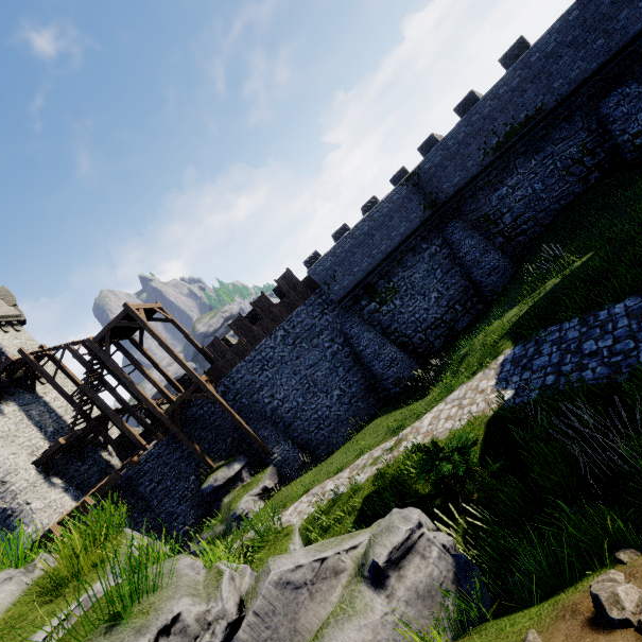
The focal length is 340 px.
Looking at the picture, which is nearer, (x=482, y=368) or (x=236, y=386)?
(x=482, y=368)

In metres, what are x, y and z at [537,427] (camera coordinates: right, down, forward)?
(4.24, 2.07, 6.79)

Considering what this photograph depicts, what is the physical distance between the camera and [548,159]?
16.6m

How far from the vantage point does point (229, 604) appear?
3289 millimetres

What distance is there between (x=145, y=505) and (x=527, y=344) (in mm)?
21361

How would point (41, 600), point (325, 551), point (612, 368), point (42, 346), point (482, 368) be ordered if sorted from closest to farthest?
point (325, 551) < point (41, 600) < point (612, 368) < point (482, 368) < point (42, 346)

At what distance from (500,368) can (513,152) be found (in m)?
12.7

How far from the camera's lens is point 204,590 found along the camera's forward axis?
11.5 ft

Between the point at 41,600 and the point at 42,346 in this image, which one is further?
the point at 42,346

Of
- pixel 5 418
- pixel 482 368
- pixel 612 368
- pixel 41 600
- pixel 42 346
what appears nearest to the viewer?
pixel 41 600

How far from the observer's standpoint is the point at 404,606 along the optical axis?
371 cm

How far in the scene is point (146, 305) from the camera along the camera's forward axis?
2112 centimetres

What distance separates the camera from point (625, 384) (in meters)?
5.88

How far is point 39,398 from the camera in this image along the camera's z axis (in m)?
22.7

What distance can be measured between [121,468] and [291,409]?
1018 centimetres

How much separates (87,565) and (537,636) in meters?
5.86

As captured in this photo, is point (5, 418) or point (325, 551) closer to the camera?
point (325, 551)

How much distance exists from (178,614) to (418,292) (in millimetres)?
19542

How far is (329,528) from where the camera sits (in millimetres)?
9173

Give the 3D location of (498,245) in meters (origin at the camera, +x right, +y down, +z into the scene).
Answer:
(10.28, -4.39, 19.85)

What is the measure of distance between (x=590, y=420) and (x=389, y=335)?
1628 cm

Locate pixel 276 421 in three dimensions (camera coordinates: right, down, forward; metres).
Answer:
(-2.75, 6.18, 20.96)

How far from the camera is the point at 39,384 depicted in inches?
925
